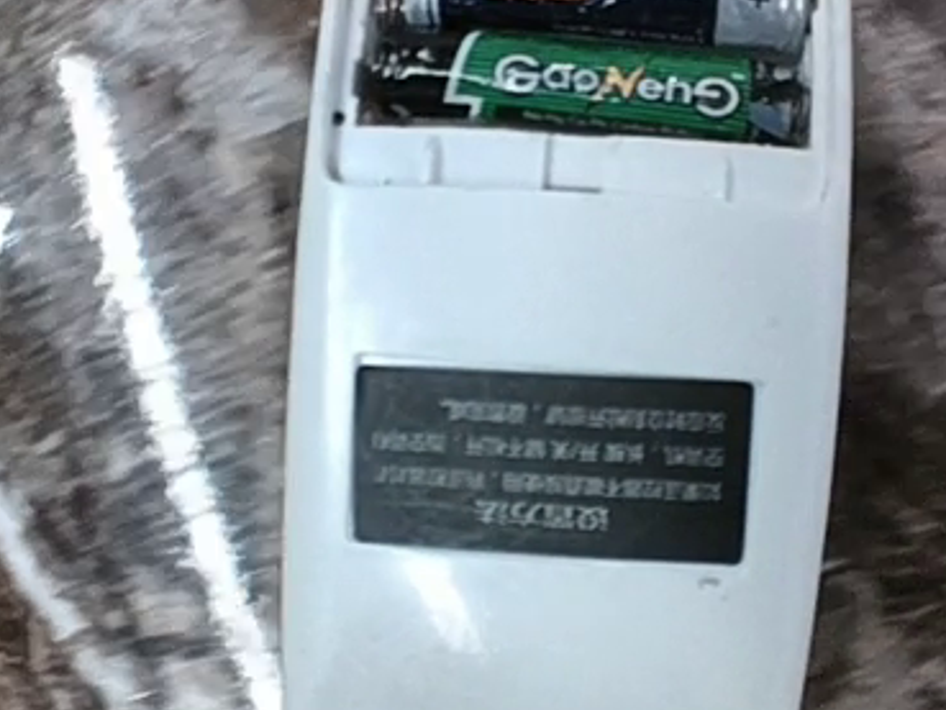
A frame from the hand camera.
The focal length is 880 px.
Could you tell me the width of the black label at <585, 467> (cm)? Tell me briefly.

Just about 1.7 cm.

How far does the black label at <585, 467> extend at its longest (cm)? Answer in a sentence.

I'd guess 3.7 cm.

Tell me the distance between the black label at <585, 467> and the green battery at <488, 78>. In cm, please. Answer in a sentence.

It's about 3.9 cm.

